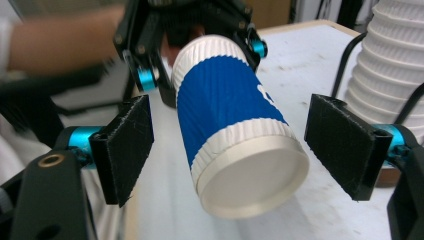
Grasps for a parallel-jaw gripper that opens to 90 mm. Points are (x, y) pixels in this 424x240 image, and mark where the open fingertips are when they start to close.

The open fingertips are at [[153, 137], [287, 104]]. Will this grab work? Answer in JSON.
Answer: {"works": true}

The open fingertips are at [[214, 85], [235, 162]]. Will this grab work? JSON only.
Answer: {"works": false, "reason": "too_narrow"}

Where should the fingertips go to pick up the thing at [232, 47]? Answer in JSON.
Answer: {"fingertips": [[162, 135], [277, 103]]}

